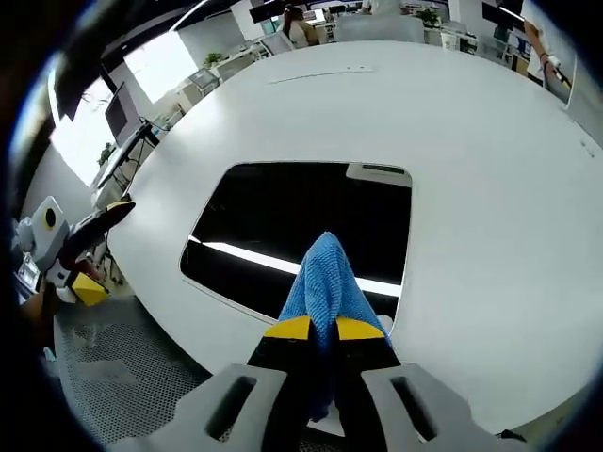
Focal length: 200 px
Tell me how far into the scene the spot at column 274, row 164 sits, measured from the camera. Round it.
Maybe 22 cm.
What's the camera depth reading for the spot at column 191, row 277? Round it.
I'd estimate 18 cm.
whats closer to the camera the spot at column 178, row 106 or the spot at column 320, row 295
The spot at column 320, row 295 sits closer.
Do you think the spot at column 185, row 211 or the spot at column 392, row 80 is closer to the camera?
The spot at column 185, row 211 is closest.
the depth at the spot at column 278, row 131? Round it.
It's roughly 27 cm from the lens.
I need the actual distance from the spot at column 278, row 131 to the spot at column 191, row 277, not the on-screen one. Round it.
Somewhere around 23 cm.
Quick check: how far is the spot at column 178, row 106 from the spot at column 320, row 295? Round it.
Looks like 497 cm.
